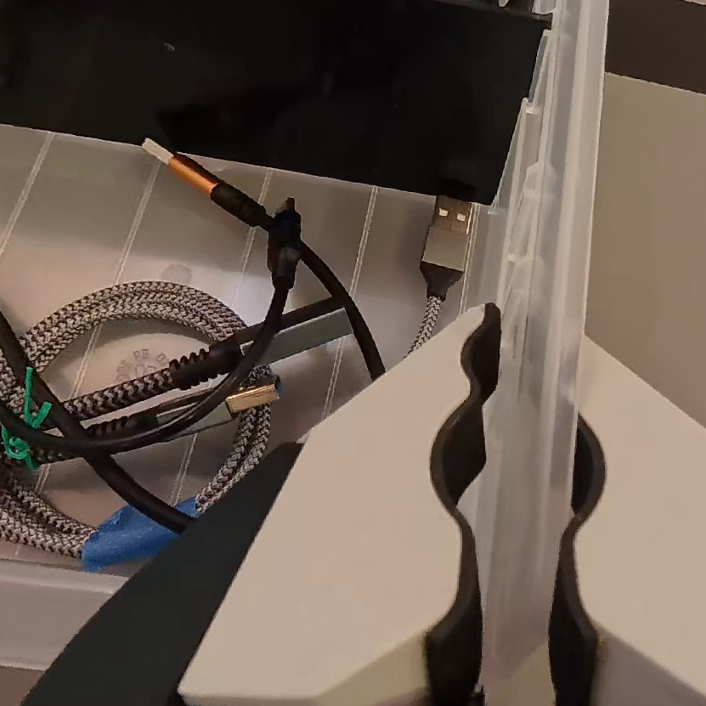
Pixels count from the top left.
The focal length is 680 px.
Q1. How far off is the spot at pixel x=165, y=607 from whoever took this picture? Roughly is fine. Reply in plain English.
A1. About 8 cm.

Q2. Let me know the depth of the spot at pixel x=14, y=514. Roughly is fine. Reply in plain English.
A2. Depth: 19 cm.

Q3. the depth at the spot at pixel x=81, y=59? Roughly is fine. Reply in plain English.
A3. Its depth is about 21 cm.

